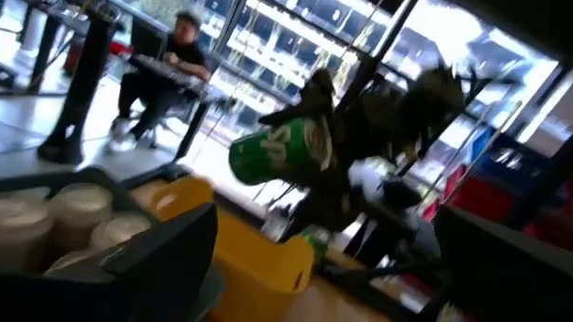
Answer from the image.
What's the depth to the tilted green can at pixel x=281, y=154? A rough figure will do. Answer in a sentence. The photo places the tilted green can at pixel x=281, y=154 at a depth of 0.31 metres.
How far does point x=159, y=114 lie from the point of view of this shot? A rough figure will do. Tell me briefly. The photo places point x=159, y=114 at a depth of 2.72 metres.
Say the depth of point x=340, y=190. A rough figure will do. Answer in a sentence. The distance from the camera to point x=340, y=190 comes out to 0.35 metres.
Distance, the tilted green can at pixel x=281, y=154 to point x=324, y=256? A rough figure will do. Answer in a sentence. The tilted green can at pixel x=281, y=154 and point x=324, y=256 are 0.53 metres apart.
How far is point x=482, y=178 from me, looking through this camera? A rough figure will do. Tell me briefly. Point x=482, y=178 appears at a camera distance of 2.09 metres.
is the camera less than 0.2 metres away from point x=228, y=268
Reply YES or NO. NO
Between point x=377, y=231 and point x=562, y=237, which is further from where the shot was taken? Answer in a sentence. Of point x=562, y=237 and point x=377, y=231, the camera is farther from point x=562, y=237.
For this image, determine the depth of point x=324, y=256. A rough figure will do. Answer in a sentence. The estimated depth of point x=324, y=256 from the camera is 0.77 metres.
